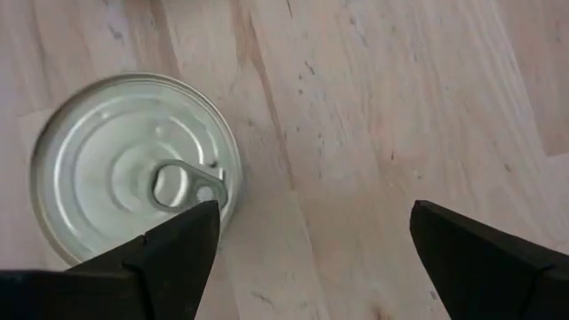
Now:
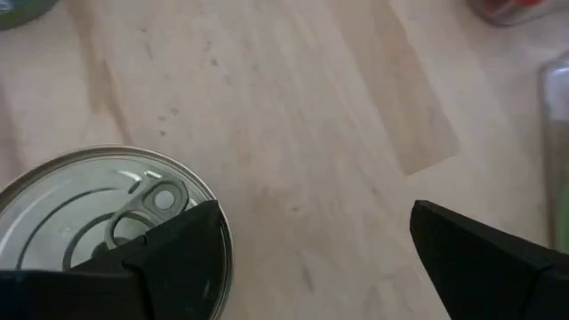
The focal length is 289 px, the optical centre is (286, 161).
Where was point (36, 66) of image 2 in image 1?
[194, 22]
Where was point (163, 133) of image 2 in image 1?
[300, 92]
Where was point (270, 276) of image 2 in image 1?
[390, 237]
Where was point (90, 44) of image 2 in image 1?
[238, 1]
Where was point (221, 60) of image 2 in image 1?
[359, 17]
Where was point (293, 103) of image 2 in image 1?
[430, 67]
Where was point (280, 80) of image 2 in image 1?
[418, 41]
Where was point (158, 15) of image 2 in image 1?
out of view
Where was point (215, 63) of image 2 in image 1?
[353, 21]
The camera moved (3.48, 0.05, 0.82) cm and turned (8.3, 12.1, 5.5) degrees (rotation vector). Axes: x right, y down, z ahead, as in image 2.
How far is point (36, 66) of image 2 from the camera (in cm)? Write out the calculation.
In image 1: (194, 22)
Lens distortion: small
Corrected for the turn = (194, 22) rotated by (-8.3, -12.1, -5.5) degrees = (117, 72)
Parallax in x = 117 - 36 = 81 px
Pixels from centre = 117 - 286 = -169 px
Depth = (focal length * move right - pixels from centre * move ahead) / parallax = (289 * 3.48 - (-169) * 0.82) / 81 = (1005.72 - (-138.58)) / 81 = 1144.3 / 81 = 14.1 cm
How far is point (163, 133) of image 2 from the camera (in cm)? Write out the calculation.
In image 1: (300, 92)
Lens distortion: small
Corrected for the turn = (300, 92) rotated by (-8.3, -12.1, -5.5) degrees = (234, 136)
Parallax in x = 234 - 163 = 71 px
Pixels from centre = 234 - 286 = -52 px
Depth = (focal length * move right - pixels from centre * move ahead) / parallax = (289 * 3.48 - (-52) * 0.82) / 71 = (1005.72 - (-42.64)) / 71 = 1048.36 / 71 = 14.8 cm
